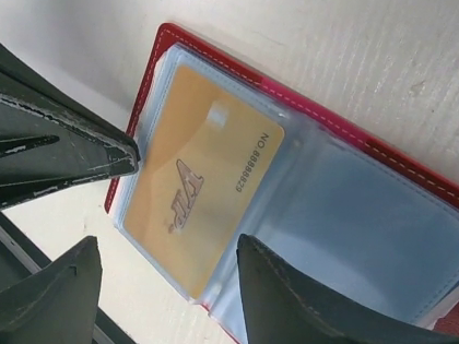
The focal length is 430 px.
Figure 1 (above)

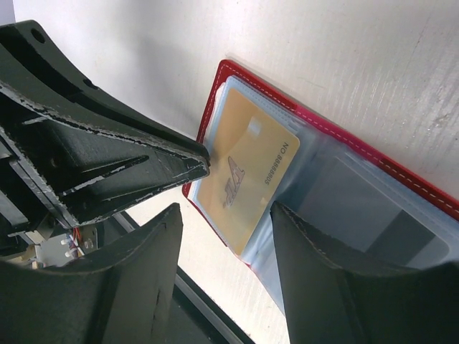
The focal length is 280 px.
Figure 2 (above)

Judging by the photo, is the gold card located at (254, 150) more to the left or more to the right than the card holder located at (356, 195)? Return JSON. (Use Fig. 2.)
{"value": "left"}
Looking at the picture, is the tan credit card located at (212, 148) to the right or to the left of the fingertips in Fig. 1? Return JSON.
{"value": "right"}
